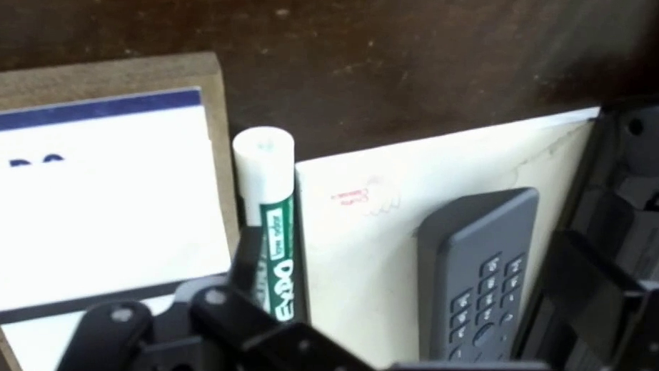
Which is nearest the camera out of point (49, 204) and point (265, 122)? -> point (49, 204)
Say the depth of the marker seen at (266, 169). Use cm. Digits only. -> 15.8
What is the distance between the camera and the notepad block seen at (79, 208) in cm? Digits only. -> 14.2
